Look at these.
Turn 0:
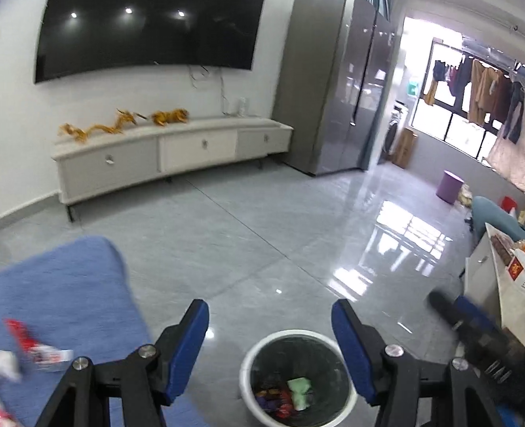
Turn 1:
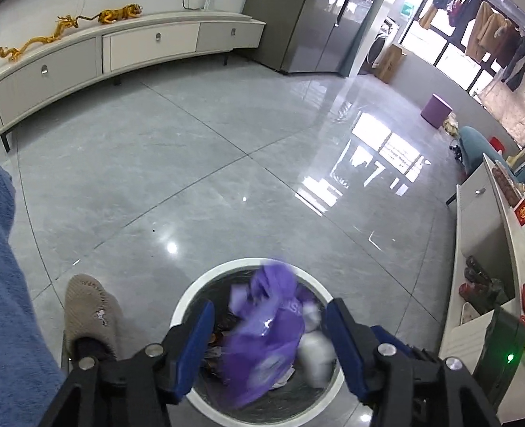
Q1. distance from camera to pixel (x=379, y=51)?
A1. 2.42 m

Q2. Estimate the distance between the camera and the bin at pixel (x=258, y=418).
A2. 0.23 m

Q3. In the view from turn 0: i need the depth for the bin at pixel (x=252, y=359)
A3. 0.42 m

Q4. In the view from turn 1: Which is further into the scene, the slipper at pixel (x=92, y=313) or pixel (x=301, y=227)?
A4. pixel (x=301, y=227)

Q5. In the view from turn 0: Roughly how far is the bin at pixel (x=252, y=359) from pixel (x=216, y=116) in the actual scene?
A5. 1.77 m

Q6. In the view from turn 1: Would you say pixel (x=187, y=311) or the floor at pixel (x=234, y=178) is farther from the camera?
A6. the floor at pixel (x=234, y=178)

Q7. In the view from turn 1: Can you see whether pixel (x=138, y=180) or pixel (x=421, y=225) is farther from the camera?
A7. pixel (x=421, y=225)

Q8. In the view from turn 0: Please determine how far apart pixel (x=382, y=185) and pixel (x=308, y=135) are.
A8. 1.05 m

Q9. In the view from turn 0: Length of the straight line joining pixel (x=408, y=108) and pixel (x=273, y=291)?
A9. 3.69 m

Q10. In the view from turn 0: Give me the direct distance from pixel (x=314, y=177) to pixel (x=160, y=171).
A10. 1.31 m

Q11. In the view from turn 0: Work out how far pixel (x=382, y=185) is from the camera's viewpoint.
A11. 2.39 m

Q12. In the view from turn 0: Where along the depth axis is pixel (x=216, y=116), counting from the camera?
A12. 1.80 m

